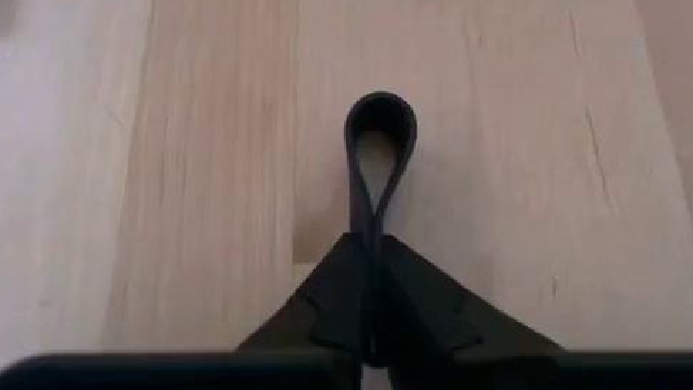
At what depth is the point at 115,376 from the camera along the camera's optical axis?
3.4cm

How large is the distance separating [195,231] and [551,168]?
0.292 ft

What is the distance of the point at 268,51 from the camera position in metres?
0.127

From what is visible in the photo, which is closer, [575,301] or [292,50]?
[575,301]

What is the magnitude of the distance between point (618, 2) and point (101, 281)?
0.153m

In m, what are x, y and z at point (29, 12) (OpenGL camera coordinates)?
(-0.099, 0.057, -0.137)

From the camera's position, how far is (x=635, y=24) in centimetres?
12.2

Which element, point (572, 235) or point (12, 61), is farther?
point (12, 61)

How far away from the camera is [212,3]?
13.3 cm

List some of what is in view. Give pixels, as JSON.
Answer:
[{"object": "black rubber band", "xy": [369, 215]}]

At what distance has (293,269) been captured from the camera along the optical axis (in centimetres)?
11.1

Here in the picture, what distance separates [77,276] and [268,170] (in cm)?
5.5

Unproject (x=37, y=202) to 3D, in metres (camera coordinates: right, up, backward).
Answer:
(-0.083, -0.002, -0.120)

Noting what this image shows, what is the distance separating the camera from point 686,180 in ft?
0.363

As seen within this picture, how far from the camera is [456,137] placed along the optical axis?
0.117m

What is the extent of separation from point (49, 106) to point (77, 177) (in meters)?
0.025

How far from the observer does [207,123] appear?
12.3cm
